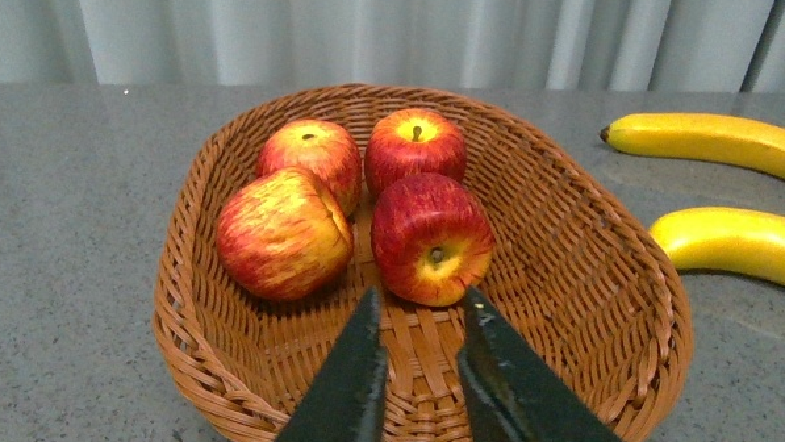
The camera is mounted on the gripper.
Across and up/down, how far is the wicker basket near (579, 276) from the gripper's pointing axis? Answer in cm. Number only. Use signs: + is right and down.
[10.7, 11.5]
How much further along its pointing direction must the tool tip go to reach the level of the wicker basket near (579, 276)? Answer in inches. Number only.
5.5
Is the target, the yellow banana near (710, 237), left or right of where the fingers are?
right
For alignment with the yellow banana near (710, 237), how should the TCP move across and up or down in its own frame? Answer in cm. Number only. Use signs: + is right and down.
[20.9, 12.3]
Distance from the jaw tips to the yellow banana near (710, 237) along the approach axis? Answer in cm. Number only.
18.8
